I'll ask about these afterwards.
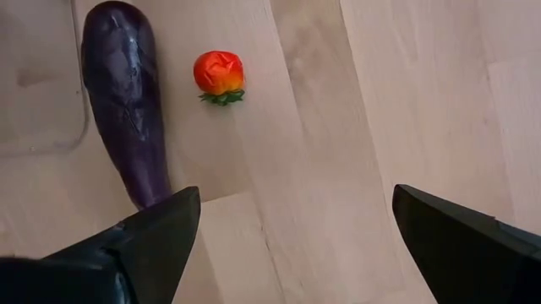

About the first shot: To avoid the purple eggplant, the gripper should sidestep right.
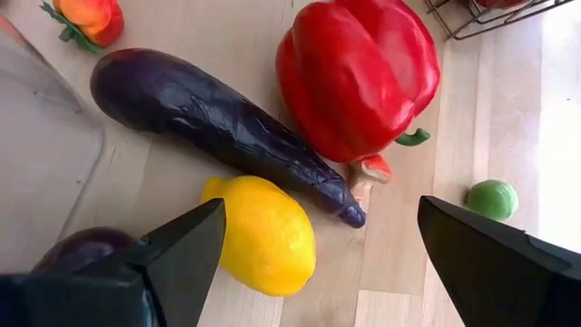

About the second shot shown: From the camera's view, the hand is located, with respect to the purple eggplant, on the right.
